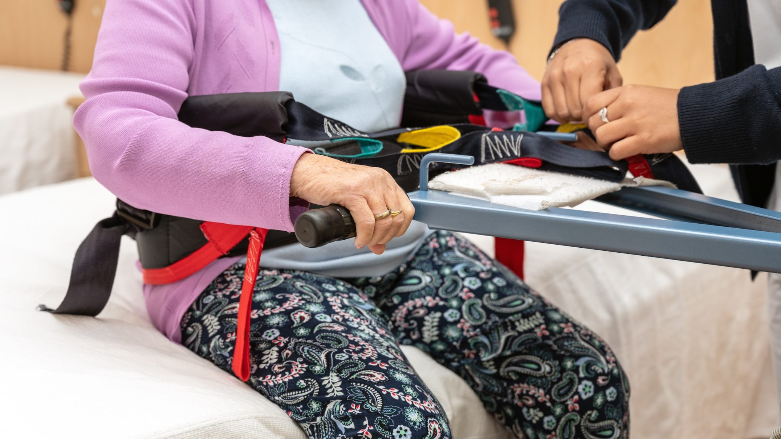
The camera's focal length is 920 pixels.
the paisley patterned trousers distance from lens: 121 cm
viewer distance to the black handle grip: 84 cm
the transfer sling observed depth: 113 cm
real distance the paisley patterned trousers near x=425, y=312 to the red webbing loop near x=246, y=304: 28 cm
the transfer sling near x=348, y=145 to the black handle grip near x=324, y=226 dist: 30 cm
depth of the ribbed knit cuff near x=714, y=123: 103 cm
